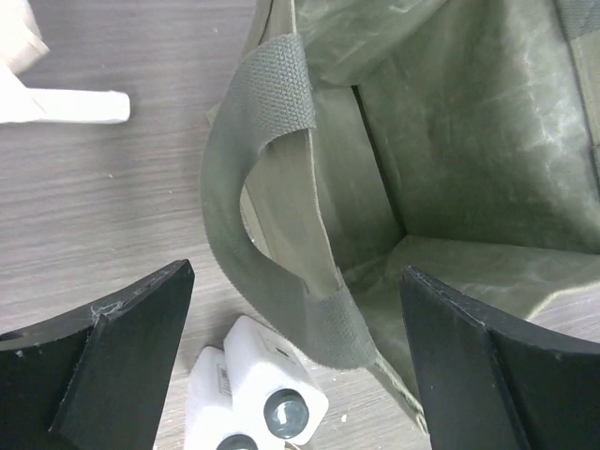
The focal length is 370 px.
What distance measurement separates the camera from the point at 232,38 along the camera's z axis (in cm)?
43.4

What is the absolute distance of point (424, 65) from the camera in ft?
1.153

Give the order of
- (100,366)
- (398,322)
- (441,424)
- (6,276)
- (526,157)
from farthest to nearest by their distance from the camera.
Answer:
1. (6,276)
2. (526,157)
3. (398,322)
4. (441,424)
5. (100,366)

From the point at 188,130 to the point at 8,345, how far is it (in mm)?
394

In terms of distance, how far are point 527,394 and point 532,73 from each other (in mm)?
270

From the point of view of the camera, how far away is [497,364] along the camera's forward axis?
7.5cm

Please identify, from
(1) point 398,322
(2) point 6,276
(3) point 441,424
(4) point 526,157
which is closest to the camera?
(3) point 441,424

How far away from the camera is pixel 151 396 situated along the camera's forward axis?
108 millimetres

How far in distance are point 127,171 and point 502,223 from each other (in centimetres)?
39.2

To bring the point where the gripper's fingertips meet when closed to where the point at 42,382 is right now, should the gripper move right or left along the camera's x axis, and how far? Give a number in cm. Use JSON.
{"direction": "left", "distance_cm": 4.2}

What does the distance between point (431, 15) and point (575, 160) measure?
16.9cm

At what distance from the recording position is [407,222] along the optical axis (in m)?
0.487

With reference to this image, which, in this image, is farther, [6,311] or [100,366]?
[6,311]

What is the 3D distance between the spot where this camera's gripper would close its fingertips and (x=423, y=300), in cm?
5.3

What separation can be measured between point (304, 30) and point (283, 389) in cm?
26.3

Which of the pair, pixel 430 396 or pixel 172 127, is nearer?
pixel 430 396

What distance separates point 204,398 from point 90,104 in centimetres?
31.3

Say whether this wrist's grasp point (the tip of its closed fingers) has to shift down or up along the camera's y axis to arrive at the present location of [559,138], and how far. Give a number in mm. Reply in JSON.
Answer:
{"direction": "up", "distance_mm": 81}

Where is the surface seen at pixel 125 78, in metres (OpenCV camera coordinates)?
(-0.195, -0.165, 0.405)

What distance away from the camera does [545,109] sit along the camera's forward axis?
261 millimetres

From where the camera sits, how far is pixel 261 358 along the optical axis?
0.310 m

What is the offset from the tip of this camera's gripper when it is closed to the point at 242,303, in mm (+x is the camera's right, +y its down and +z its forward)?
(-68, 77, 299)

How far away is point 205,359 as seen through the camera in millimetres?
406

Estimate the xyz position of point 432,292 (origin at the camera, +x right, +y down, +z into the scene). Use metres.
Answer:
(0.040, 0.020, 0.111)

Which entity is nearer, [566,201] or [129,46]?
[566,201]

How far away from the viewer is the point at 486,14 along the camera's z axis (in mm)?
274

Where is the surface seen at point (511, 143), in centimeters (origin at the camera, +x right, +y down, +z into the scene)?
(17.0, -6.6, 29.2)
